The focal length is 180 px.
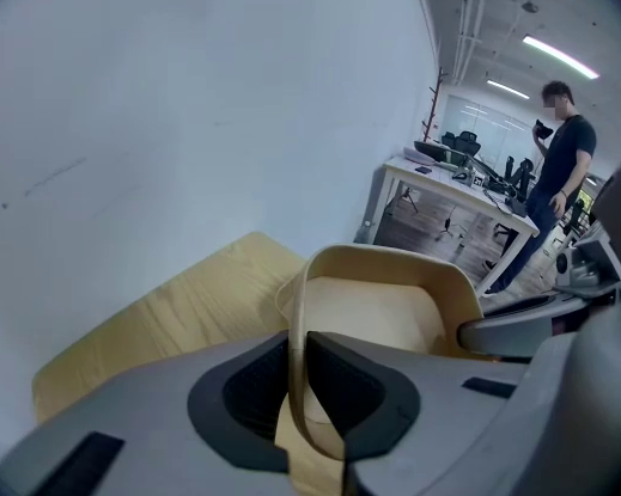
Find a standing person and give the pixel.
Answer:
(559, 166)

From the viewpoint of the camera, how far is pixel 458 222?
6.806ft

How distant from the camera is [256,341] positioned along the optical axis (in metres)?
0.09

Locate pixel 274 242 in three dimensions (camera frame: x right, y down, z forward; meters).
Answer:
(-0.080, -0.013, 0.398)

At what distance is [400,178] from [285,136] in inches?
34.42

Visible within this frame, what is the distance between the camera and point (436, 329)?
152 mm

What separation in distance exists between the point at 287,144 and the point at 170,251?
0.34 m

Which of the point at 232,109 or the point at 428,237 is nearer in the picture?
the point at 232,109

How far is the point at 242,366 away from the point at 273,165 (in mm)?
394

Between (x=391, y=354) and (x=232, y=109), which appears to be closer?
(x=391, y=354)

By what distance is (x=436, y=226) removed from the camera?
1.97 m

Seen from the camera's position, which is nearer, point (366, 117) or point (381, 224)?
point (366, 117)

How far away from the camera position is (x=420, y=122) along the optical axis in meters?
1.58

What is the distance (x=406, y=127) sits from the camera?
1183mm

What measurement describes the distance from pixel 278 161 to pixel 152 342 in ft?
1.38

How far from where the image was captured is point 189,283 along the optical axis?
28.6 centimetres

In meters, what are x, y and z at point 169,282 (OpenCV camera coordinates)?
(-0.259, 0.067, 0.278)

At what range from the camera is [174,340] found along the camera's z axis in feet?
0.69
